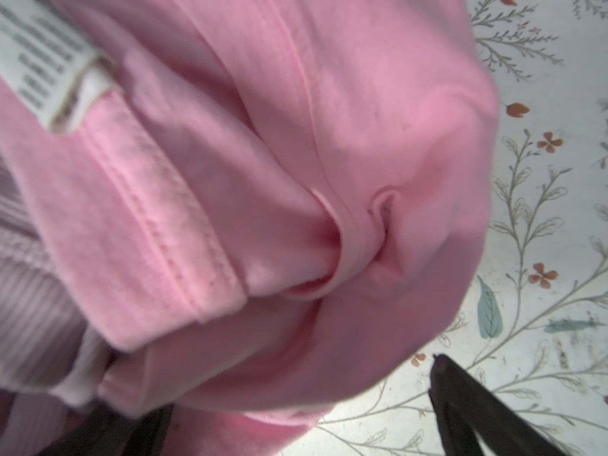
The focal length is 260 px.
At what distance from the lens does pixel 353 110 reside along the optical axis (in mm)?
81

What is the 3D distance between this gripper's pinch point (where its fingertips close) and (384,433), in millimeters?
116

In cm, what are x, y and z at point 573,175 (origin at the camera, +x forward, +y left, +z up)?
(14.9, -15.9, 2.9)

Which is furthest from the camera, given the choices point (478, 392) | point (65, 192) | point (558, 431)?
point (558, 431)

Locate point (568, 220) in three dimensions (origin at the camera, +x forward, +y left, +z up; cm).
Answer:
(14.9, -15.5, 0.4)

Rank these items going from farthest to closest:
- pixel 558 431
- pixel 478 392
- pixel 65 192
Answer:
1. pixel 558 431
2. pixel 478 392
3. pixel 65 192

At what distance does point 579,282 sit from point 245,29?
0.206m

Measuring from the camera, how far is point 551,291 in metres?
0.149

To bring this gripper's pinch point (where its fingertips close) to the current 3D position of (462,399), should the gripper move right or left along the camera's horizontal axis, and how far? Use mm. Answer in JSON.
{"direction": "right", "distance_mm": 48}

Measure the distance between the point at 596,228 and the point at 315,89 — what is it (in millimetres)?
184

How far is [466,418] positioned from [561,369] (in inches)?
4.84

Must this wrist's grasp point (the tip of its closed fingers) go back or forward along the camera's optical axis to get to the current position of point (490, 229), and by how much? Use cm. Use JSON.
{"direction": "forward", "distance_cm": 6.3}

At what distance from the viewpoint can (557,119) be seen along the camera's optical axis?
15.2 cm

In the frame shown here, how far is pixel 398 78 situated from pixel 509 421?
0.305 ft

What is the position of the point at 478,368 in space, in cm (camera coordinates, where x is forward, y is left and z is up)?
(15.6, -10.7, -8.0)

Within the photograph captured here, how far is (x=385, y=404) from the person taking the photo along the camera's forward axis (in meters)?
0.167

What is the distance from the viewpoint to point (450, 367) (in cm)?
8.5

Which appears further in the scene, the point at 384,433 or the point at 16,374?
the point at 384,433

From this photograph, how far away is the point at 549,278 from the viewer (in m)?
0.149

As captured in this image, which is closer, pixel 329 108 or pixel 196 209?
pixel 196 209

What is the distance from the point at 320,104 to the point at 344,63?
0.041ft

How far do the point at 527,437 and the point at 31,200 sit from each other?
11.2cm

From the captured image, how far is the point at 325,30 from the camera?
0.068 metres

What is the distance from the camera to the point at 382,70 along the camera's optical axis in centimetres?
7.8

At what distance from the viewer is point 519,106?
0.158m

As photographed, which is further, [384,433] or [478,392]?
[384,433]

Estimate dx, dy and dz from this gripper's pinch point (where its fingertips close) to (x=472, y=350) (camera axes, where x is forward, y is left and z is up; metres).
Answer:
(0.062, -0.103, -0.022)
